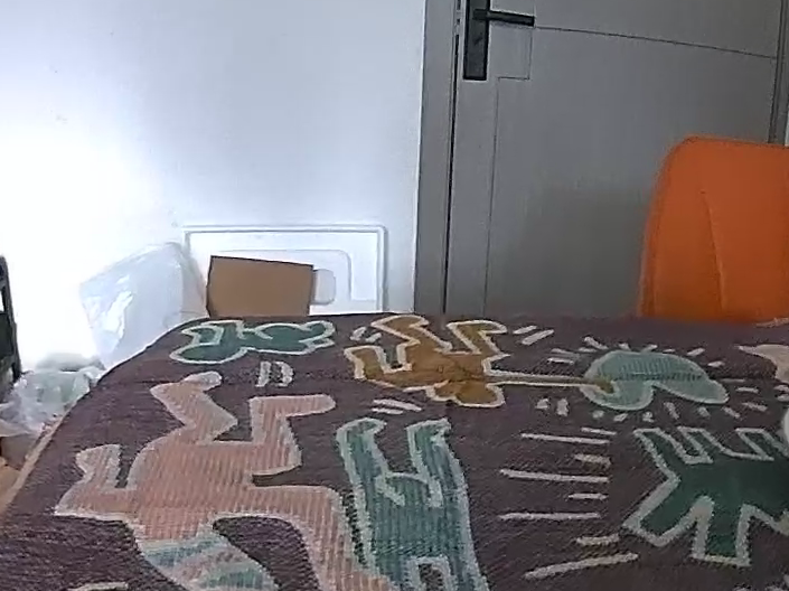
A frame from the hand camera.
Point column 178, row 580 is 0.000 m above the table.
